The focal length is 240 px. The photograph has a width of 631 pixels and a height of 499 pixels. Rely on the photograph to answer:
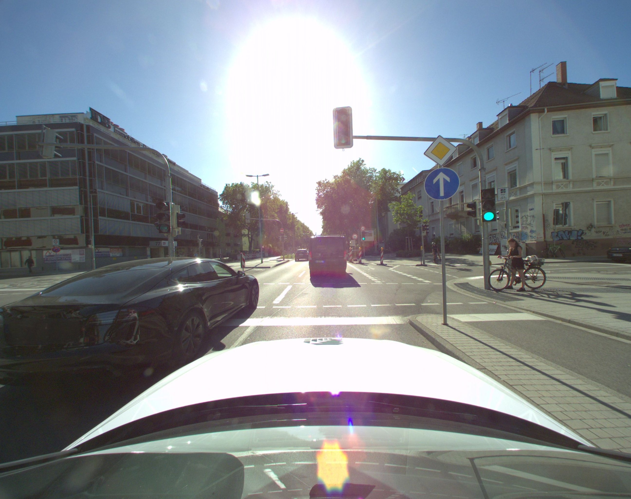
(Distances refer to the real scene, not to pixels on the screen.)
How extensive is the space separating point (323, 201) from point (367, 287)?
42.6m

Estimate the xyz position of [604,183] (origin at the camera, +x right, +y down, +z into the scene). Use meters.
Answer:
(22.14, -4.94, 18.39)

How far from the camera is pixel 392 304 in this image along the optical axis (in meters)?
6.44

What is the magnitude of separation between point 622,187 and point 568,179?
12.7 feet

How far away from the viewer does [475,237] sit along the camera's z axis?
2550 centimetres

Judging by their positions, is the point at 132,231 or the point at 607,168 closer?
the point at 607,168

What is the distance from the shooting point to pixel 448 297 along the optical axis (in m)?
7.21

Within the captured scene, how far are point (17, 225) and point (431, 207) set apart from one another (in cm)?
5316

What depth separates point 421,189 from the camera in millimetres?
4701

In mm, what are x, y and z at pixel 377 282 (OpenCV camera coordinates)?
(2559, 1502, 10437)

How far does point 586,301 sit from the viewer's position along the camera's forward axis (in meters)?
5.84

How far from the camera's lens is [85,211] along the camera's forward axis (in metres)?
27.4

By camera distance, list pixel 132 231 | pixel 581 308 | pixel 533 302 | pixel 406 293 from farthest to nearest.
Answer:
pixel 132 231, pixel 406 293, pixel 533 302, pixel 581 308

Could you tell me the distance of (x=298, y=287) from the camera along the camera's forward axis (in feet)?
30.2

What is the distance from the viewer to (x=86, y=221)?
27309 mm

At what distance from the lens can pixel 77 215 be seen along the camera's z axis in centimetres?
2691

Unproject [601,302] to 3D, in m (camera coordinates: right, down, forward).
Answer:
(6.69, 1.28, 5.60)

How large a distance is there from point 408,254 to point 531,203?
436 inches

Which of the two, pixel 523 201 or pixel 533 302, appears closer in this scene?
pixel 533 302

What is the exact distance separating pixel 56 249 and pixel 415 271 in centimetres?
3336

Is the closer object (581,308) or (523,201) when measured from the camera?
(581,308)

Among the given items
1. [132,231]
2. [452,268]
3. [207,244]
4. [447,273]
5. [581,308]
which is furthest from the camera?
[207,244]

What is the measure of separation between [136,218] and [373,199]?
139 feet
